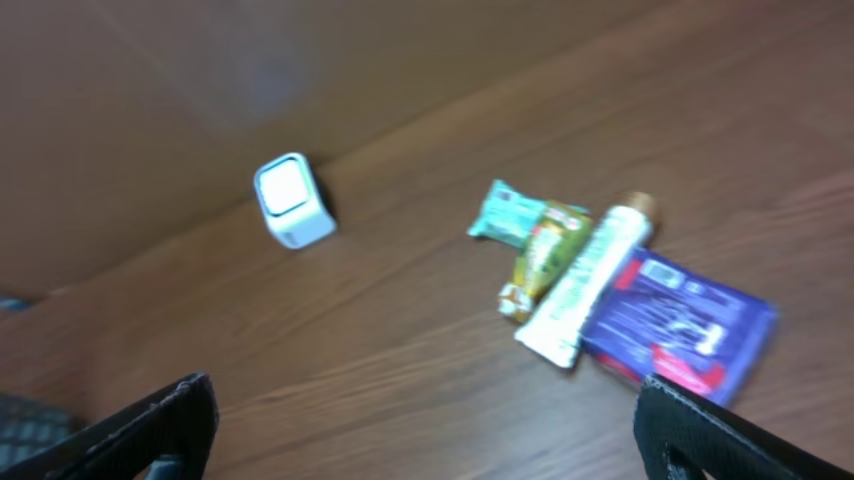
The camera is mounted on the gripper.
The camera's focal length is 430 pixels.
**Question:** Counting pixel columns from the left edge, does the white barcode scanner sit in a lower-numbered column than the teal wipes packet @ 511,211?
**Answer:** yes

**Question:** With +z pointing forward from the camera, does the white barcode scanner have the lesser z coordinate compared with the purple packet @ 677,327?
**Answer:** no

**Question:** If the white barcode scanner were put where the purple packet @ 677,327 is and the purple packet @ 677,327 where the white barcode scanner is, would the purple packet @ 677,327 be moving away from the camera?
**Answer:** yes

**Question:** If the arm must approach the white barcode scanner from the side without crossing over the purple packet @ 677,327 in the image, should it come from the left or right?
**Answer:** left

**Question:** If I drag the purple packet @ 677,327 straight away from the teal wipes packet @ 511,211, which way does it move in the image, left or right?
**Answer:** right

